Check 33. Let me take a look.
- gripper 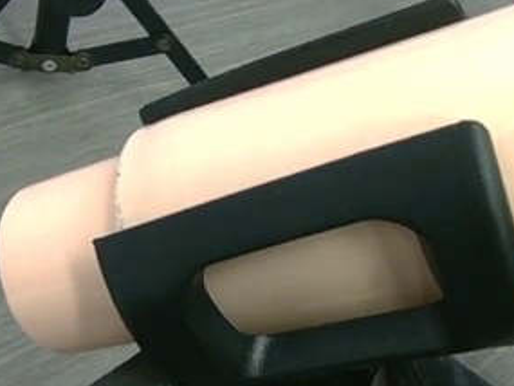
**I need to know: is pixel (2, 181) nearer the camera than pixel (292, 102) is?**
No.

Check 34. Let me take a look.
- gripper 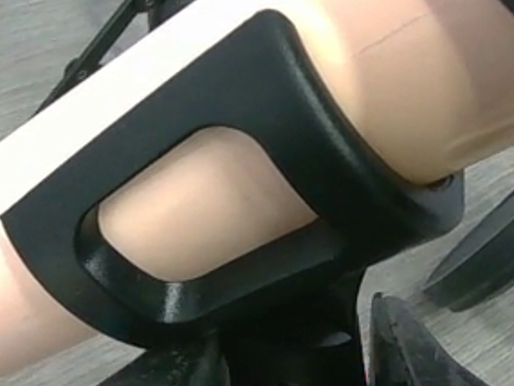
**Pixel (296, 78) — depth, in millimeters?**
The depth of pixel (296, 78) is 76 mm.

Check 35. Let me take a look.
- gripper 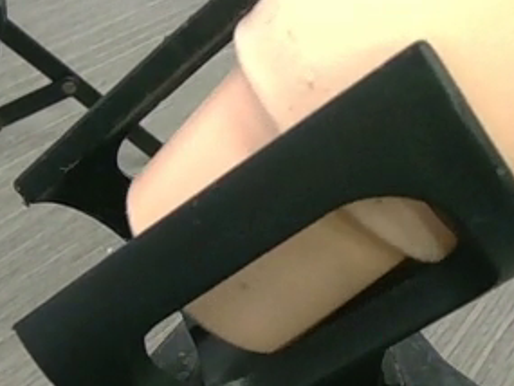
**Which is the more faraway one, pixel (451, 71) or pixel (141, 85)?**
Depth comparison of pixel (451, 71) and pixel (141, 85): the farther is pixel (141, 85).

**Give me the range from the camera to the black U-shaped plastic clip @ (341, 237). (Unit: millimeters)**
Relative to the camera, the black U-shaped plastic clip @ (341, 237) sits at a depth of 71 mm.

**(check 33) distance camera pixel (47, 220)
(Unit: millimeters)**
The camera sees pixel (47, 220) at a depth of 96 mm.

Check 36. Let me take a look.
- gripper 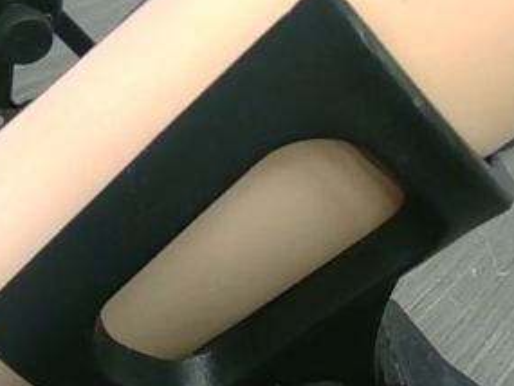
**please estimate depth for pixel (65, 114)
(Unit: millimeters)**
The distance from the camera to pixel (65, 114) is 73 mm.

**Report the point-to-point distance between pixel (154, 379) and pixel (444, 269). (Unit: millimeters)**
The segment joining pixel (154, 379) and pixel (444, 269) has a length of 318 mm.

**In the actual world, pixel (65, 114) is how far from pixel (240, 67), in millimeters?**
The distance separating pixel (65, 114) and pixel (240, 67) is roughly 21 mm.

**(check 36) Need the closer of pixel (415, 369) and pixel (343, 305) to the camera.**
For pixel (415, 369) versus pixel (343, 305), closer to the camera is pixel (343, 305).

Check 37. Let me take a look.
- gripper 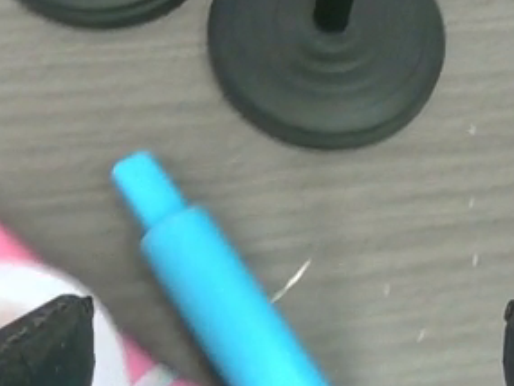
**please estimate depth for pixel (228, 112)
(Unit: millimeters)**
The camera is separated from pixel (228, 112) by 364 mm.

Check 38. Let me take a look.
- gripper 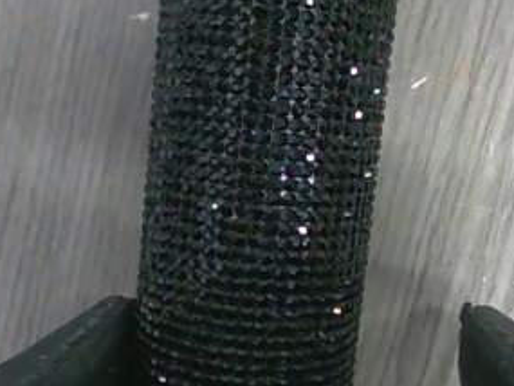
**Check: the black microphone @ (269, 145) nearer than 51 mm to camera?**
No.

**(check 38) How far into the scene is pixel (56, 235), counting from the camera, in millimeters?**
Judging by eye, pixel (56, 235) is 159 mm from the camera.

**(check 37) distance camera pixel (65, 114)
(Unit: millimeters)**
Looking through the camera, pixel (65, 114) is about 362 mm away.

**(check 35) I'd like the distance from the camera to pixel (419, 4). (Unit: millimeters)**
Pixel (419, 4) sits 64 mm from the camera.

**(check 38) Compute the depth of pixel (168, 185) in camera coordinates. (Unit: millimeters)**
Along the camera's viewing axis, pixel (168, 185) is 121 mm out.

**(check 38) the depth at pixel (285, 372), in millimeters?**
In camera coordinates, pixel (285, 372) has a depth of 118 mm.

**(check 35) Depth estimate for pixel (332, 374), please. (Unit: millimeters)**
Pixel (332, 374) has a depth from the camera of 75 mm.

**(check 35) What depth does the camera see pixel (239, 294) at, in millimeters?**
Measured from the camera, pixel (239, 294) is 75 mm away.

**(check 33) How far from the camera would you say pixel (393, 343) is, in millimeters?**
The estimated depth of pixel (393, 343) from the camera is 84 mm.

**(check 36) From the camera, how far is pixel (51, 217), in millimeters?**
From the lens, pixel (51, 217) is about 71 mm away.

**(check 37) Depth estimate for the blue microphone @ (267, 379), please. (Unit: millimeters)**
From the lens, the blue microphone @ (267, 379) is about 295 mm away.

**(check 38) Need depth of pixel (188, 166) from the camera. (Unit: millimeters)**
From where the picture was taken, pixel (188, 166) is about 118 mm away.

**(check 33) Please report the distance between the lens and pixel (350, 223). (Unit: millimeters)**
In camera coordinates, pixel (350, 223) has a depth of 79 mm.

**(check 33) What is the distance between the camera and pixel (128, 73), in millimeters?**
The distance from the camera to pixel (128, 73) comes out to 391 mm.

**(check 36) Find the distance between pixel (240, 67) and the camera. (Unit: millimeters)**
Pixel (240, 67) has a depth from the camera of 61 mm.

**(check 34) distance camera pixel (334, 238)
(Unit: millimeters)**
From where the picture was taken, pixel (334, 238) is about 83 mm away.

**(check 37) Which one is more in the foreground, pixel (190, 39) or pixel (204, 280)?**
Of pixel (190, 39) and pixel (204, 280), the shallower in depth is pixel (204, 280).

